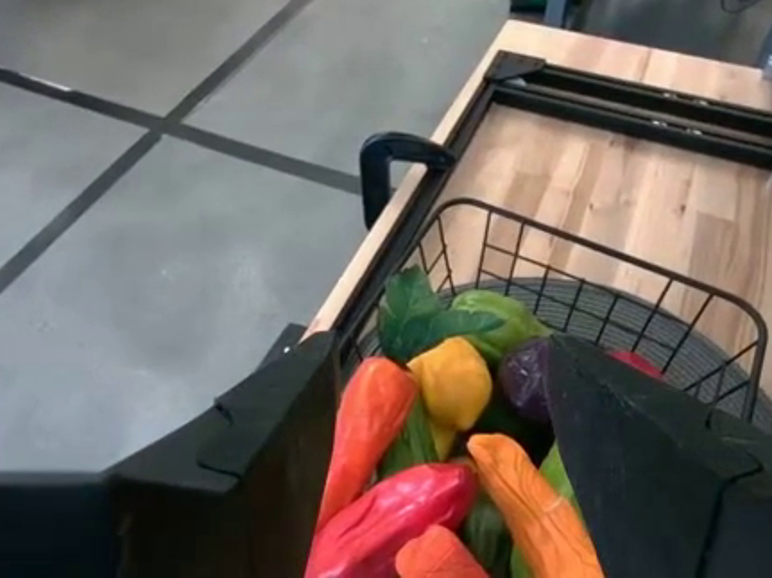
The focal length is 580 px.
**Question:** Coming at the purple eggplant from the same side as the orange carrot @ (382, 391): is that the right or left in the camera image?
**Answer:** Left.

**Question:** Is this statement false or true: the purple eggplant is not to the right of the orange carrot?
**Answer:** False.

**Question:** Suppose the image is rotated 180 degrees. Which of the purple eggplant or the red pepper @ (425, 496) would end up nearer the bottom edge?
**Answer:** The purple eggplant.

